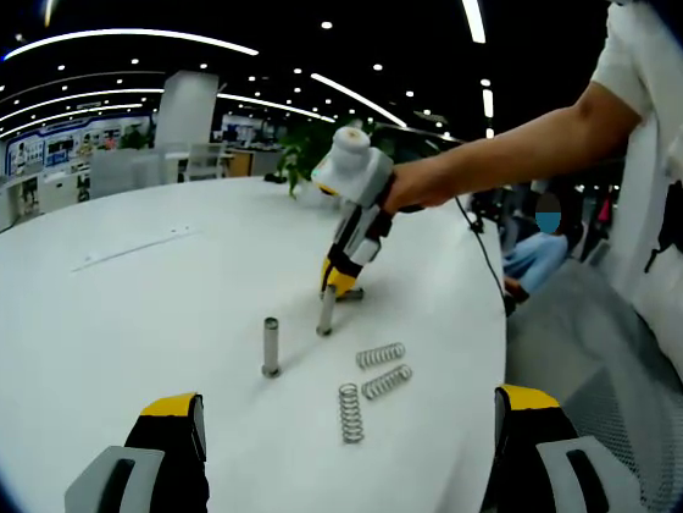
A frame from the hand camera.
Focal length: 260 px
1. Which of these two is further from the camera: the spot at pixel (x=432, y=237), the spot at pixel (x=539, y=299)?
The spot at pixel (x=432, y=237)
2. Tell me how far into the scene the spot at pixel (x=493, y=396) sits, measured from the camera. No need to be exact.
Approx. 21cm
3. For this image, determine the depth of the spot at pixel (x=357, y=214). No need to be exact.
Approx. 33cm
